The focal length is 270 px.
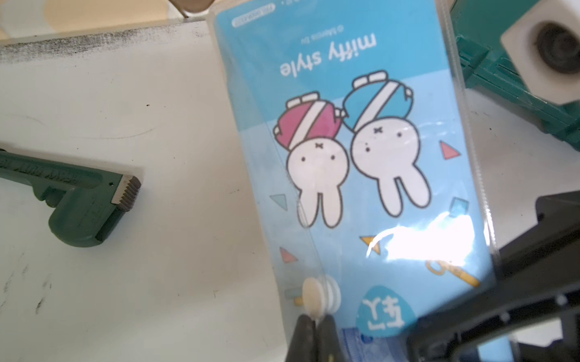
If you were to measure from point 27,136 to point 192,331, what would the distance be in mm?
238

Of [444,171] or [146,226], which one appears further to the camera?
[146,226]

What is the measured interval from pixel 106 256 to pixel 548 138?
511mm

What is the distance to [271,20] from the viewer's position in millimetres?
101

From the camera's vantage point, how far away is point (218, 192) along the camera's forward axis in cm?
27.0

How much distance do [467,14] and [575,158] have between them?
0.223 meters

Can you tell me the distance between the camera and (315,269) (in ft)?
0.337

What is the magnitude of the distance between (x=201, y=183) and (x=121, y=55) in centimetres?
18.5

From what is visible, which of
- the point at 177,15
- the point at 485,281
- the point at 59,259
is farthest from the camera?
the point at 177,15

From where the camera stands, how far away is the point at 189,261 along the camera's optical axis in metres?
0.245

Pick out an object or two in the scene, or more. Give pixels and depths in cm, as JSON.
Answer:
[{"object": "white snap", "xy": [321, 298], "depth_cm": 9.7}, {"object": "green wrench", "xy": [70, 203], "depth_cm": 23.7}]

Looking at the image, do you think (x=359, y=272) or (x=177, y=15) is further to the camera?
(x=177, y=15)

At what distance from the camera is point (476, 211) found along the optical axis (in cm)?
8.9

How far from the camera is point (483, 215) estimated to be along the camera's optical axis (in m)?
0.089

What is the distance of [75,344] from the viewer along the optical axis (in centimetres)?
21.8

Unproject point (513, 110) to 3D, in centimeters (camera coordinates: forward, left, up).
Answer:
(33.9, -30.5, 9.0)

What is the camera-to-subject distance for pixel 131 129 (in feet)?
0.961

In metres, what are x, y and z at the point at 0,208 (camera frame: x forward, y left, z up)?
(0.256, 0.243, -0.021)
